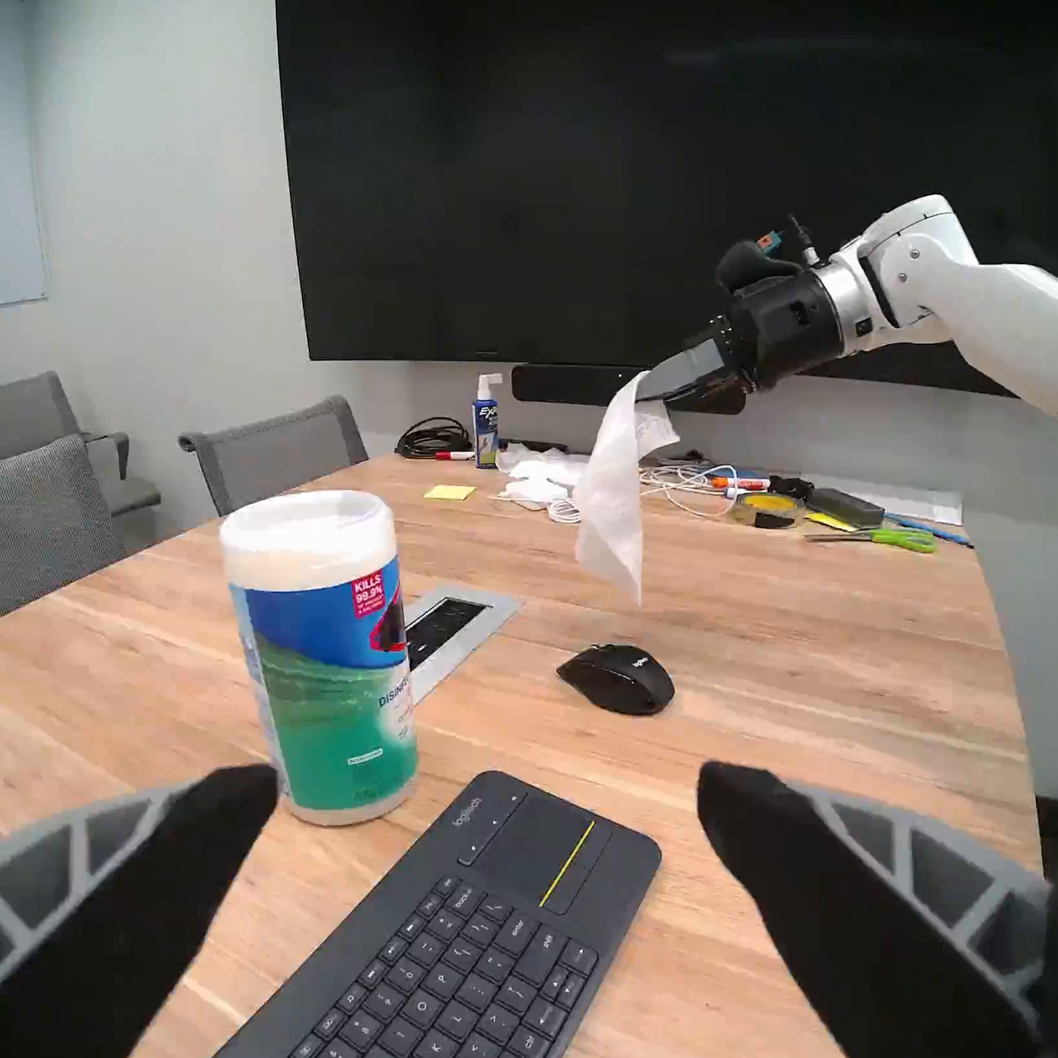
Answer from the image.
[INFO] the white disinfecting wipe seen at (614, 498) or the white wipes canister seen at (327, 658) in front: white wipes canister
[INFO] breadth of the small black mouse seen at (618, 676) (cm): 8.5
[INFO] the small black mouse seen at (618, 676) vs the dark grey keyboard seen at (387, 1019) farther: small black mouse
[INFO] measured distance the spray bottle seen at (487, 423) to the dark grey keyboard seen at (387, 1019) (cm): 115.1
